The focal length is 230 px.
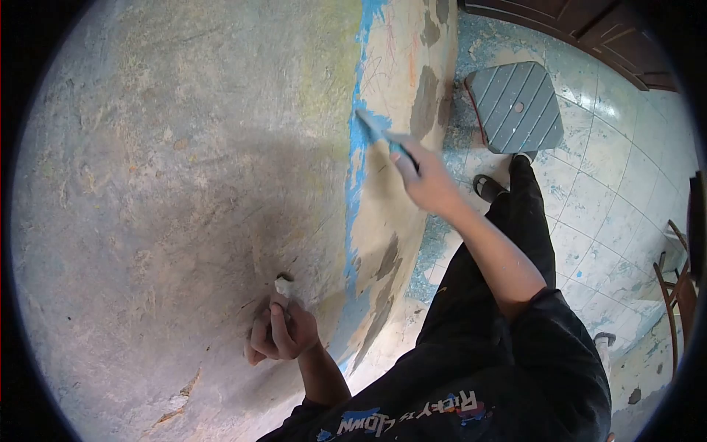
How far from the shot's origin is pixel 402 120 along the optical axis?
0.486 meters

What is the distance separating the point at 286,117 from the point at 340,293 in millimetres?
400

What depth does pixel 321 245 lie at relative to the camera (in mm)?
367

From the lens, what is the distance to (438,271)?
1.457 m

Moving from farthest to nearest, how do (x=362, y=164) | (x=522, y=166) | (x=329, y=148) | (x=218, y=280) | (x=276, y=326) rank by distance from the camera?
(x=522, y=166)
(x=362, y=164)
(x=329, y=148)
(x=276, y=326)
(x=218, y=280)

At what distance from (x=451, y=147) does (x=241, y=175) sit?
3.528ft

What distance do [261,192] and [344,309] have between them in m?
0.440

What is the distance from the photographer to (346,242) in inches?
17.61

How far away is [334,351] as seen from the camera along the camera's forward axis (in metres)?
0.639

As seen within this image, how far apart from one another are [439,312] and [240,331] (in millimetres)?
498

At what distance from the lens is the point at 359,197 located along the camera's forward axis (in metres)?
0.430

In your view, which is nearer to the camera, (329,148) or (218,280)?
(218,280)

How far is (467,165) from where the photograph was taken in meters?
1.028

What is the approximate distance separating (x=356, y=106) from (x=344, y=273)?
340 mm

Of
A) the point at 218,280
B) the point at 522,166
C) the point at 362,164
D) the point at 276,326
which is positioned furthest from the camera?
the point at 522,166

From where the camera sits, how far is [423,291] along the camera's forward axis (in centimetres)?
160.9

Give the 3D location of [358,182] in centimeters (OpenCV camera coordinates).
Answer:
(0.0, -8.5, 40.8)

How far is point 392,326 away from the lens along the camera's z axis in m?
1.524

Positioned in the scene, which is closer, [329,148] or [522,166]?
[329,148]

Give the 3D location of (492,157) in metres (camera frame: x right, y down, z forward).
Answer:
(0.653, -0.352, 0.927)

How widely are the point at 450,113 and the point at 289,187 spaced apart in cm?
98.1

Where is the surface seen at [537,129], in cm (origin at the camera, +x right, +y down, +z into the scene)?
(50.6, -28.2, 44.5)
